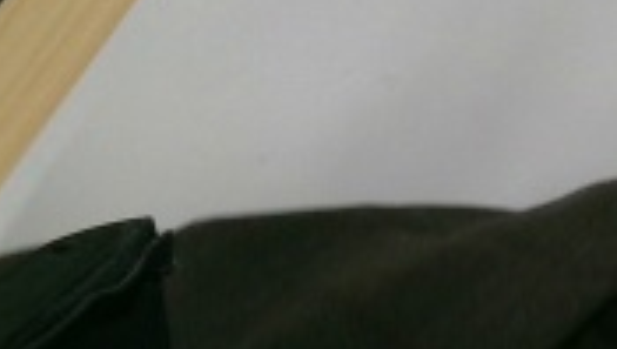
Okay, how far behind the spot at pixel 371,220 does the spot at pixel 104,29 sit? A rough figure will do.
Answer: Looks like 0.12 m.
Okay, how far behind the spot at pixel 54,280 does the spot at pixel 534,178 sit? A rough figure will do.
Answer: Looks like 0.21 m.
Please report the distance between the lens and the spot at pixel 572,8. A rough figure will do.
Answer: 0.32 m or so.
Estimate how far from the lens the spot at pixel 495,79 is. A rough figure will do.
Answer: It's about 0.32 m away.
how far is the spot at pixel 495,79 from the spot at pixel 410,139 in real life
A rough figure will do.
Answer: My estimate is 0.04 m.
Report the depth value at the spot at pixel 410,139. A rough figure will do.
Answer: It's 0.32 m away.
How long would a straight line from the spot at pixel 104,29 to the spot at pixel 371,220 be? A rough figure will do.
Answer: They're about 0.19 m apart.
